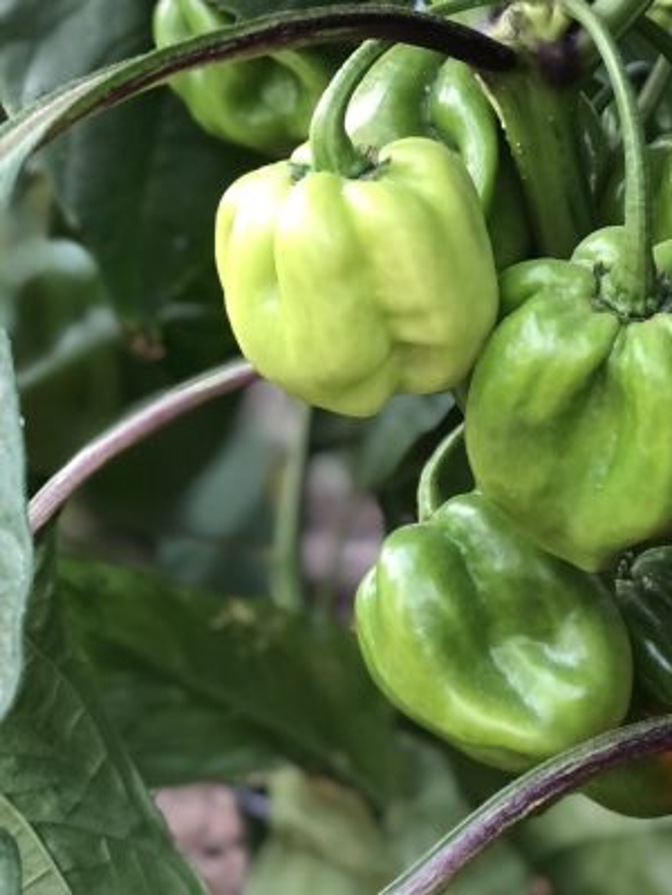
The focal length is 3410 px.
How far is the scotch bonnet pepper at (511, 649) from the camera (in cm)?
55.0
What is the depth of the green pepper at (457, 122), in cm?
53.4
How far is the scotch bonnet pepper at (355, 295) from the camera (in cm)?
49.2
